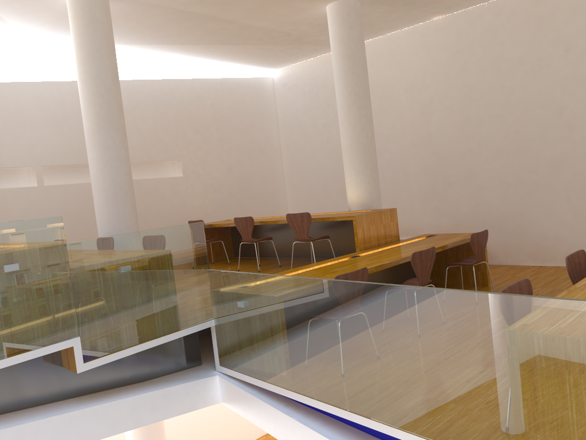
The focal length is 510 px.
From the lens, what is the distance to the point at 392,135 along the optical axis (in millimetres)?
7860

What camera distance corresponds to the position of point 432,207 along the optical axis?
24.7 ft

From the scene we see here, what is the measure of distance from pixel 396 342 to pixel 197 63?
704 cm

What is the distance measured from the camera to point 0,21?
19.3 ft

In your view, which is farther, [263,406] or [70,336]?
[263,406]

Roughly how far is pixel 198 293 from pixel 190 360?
0.62 meters

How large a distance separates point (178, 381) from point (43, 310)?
1196mm

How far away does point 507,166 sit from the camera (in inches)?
262

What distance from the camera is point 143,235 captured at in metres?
3.58

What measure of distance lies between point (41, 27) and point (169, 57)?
83.0 inches

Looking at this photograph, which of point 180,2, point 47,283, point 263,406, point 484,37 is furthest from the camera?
point 484,37

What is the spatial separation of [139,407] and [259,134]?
650 centimetres

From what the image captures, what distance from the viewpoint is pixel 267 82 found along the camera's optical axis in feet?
31.1

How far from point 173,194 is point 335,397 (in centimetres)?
560

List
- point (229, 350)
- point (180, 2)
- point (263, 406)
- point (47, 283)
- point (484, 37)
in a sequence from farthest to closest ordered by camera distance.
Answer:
point (484, 37) → point (180, 2) → point (229, 350) → point (263, 406) → point (47, 283)

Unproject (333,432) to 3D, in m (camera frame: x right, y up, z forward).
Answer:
(0.25, -1.30, 3.10)

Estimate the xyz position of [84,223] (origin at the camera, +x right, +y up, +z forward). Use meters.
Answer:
(-2.87, -0.04, 7.00)

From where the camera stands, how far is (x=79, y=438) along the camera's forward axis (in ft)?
10.3

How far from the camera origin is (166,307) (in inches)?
145

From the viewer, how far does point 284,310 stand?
10.8ft

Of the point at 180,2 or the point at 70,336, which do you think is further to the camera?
the point at 180,2

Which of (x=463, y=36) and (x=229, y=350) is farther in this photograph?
(x=463, y=36)

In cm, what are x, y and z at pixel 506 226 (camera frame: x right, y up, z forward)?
(285, -9, 677)
